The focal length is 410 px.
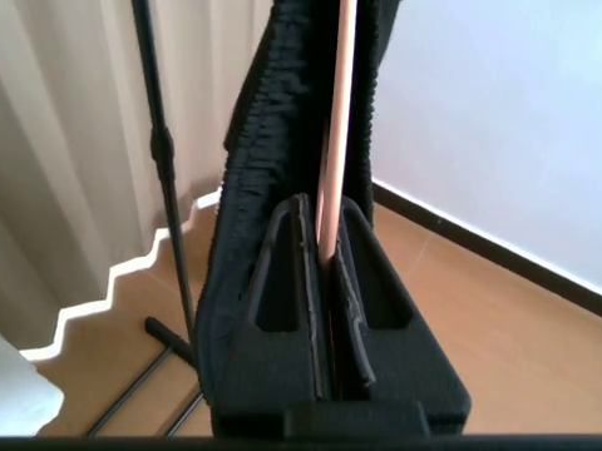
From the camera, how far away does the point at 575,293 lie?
4.906 ft

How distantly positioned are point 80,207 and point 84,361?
1.550 feet

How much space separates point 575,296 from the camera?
1.502 metres

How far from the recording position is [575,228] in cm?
138.1

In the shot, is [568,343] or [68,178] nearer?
[68,178]

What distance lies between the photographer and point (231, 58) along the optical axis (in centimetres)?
114.9

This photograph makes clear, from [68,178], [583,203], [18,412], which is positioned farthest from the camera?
[583,203]

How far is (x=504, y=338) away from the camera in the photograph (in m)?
1.384

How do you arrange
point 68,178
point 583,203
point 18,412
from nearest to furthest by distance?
point 18,412, point 68,178, point 583,203

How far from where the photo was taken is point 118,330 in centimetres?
122.9

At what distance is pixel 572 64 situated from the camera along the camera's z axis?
43.80 inches

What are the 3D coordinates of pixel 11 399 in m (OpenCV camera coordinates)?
(-0.442, 0.266, 0.592)

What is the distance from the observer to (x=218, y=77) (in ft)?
3.771

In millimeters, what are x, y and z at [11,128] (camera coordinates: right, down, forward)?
(-560, -189, 752)

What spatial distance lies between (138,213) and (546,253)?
1411 mm

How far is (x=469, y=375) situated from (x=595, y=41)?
997 mm

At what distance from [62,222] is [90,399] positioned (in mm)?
492

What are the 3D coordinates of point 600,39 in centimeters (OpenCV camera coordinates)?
(76.0, -47.5, 105.2)

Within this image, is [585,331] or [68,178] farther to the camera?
[585,331]

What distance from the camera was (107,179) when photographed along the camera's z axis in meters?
1.015

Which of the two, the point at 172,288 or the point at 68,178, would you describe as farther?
the point at 172,288

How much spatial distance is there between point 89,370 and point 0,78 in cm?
81.6

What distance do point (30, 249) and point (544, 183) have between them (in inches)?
60.09
